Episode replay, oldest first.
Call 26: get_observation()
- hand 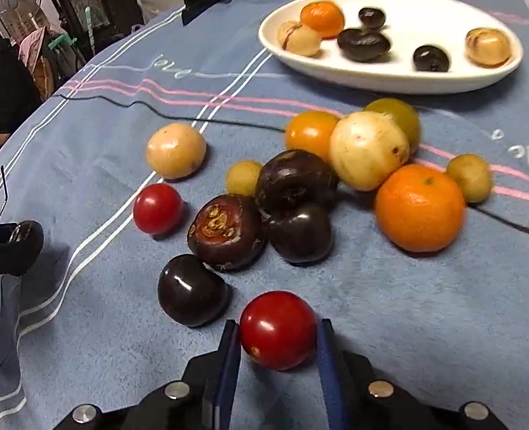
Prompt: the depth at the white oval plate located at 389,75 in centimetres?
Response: 18.3

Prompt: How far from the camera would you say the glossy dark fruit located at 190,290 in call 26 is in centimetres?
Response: 14.1

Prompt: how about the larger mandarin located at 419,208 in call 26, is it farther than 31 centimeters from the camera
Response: No.

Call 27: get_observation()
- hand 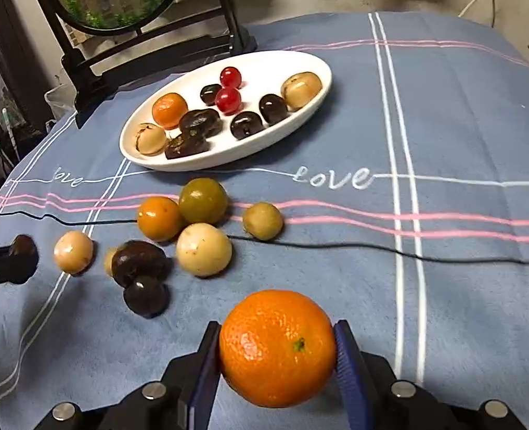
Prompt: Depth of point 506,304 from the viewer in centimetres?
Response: 14.0

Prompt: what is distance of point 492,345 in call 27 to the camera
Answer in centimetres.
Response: 13.0

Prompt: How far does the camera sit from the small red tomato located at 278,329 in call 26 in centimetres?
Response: 11.0

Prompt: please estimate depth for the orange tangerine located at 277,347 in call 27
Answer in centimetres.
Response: 9.6

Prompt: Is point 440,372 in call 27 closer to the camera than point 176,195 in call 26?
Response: Yes.

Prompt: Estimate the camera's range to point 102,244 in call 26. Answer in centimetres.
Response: 20.1

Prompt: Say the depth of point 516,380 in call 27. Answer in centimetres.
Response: 11.1

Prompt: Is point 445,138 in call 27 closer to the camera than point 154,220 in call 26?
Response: No.

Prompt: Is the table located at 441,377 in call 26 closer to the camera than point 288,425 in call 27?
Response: Yes.

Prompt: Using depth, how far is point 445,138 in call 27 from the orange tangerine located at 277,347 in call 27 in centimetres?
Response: 24.0

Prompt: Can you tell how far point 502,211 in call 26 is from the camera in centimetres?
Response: 14.1

